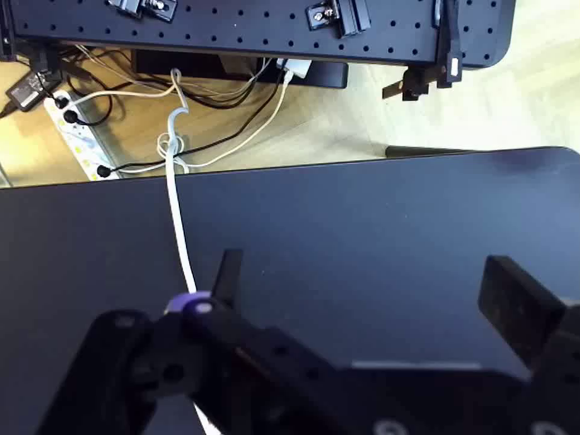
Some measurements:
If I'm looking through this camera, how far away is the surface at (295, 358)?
About 3.5 inches.
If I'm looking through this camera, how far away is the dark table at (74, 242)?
About 22.4 inches.
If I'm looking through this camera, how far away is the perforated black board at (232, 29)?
About 21.4 inches.
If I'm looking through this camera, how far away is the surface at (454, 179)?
About 23.6 inches.
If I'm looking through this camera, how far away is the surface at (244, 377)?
About 3.6 inches.
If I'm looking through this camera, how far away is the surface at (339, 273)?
About 24.0 inches.
